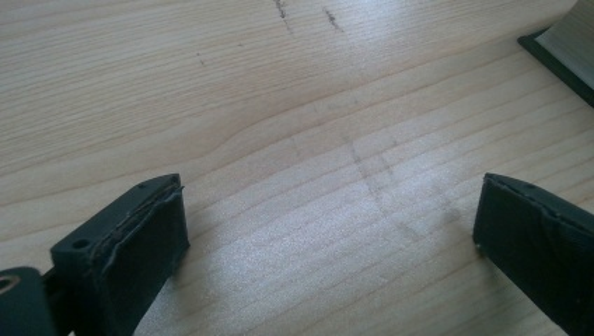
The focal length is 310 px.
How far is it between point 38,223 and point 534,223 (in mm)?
143

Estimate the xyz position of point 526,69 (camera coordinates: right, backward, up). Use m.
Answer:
(0.098, -0.129, 0.042)

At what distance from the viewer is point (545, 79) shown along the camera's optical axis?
0.414 feet

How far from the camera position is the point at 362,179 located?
4.20 inches

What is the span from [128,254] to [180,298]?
3.6cm

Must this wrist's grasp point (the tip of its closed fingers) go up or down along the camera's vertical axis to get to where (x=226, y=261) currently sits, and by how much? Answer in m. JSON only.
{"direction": "down", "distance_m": 0.022}

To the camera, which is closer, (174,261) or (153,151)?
(174,261)

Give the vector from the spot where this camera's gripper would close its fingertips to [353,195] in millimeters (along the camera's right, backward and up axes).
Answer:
(10, 10, -2)

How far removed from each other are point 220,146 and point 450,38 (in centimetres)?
11.3

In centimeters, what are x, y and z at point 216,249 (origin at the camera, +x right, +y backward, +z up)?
(-2.6, -9.6, -2.6)

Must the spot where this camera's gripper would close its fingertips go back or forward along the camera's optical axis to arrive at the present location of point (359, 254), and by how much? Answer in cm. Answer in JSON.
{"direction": "back", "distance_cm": 1.8}

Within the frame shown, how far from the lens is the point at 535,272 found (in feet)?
0.22

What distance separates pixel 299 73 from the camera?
128 mm

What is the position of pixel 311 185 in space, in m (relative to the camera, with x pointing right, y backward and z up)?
(0.005, -0.106, -0.006)

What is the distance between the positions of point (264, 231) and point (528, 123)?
0.357ft

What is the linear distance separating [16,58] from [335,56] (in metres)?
0.14

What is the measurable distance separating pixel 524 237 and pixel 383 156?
5.0 cm

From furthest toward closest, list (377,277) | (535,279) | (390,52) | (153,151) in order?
(390,52)
(153,151)
(377,277)
(535,279)

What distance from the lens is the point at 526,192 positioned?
71 mm

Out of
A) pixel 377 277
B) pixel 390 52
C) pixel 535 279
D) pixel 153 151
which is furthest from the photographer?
pixel 390 52

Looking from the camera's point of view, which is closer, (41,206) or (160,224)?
(160,224)

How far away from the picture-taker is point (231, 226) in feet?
0.33

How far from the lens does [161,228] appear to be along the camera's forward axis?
74 mm

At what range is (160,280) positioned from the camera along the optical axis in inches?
2.90

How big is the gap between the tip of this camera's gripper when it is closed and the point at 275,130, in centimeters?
2.8

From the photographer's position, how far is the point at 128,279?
6.2cm
